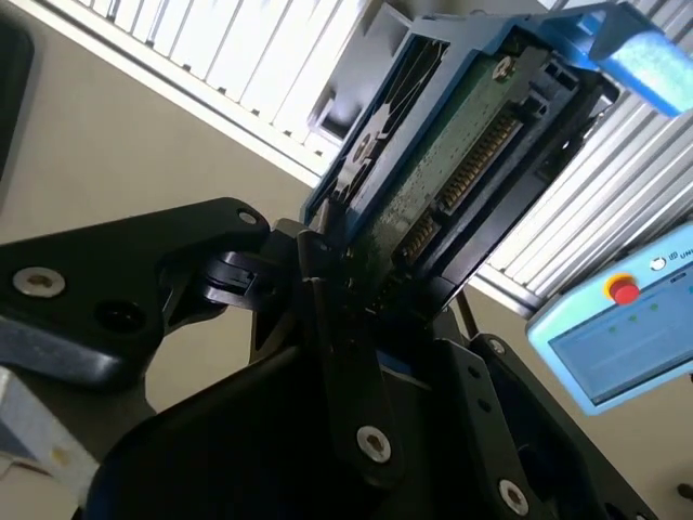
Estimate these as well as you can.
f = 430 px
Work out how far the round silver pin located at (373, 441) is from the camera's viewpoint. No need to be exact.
7 cm
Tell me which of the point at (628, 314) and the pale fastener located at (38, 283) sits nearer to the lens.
the pale fastener located at (38, 283)
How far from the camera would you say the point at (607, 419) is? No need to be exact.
189 cm
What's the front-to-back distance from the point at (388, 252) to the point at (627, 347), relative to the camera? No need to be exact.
44 cm
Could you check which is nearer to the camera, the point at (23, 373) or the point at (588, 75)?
the point at (23, 373)
